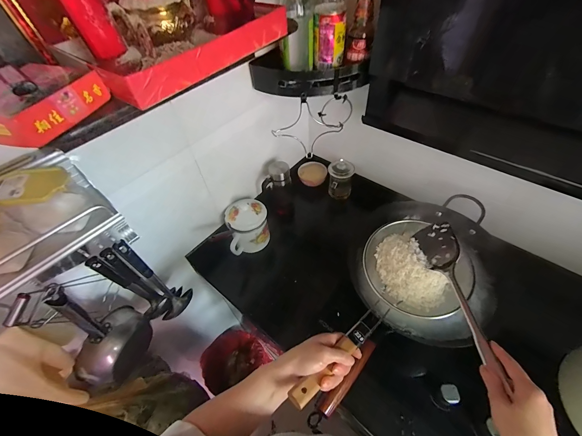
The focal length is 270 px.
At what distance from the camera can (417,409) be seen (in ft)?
1.954

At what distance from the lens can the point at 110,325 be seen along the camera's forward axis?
0.559 meters

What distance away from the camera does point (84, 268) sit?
0.574 m

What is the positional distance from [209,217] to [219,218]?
0.039 meters

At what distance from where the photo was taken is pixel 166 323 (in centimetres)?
100.6

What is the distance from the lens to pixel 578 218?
79.7 cm

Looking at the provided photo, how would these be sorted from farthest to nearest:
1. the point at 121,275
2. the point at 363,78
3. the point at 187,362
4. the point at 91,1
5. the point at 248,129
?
the point at 187,362
the point at 248,129
the point at 363,78
the point at 121,275
the point at 91,1

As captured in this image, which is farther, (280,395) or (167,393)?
(167,393)

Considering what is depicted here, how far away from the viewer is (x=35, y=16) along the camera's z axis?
14.96 inches

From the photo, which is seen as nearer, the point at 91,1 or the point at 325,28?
the point at 91,1

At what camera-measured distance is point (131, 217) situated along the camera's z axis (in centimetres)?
61.8

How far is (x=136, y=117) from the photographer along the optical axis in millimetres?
516

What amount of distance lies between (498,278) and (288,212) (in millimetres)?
650

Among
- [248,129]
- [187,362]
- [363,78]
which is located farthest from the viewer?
[187,362]

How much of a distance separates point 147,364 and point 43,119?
788 mm

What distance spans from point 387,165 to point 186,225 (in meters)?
0.732

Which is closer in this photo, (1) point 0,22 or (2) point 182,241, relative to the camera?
(1) point 0,22

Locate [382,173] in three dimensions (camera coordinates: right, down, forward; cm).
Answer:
(34.6, -16.8, 102.9)

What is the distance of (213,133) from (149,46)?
294mm

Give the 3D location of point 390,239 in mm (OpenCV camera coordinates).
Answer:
(231, 51, 625)

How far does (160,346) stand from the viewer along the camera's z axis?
1.039 metres

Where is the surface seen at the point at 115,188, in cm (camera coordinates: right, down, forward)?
(-35.5, -5.9, 54.6)

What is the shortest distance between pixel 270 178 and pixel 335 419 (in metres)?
0.990
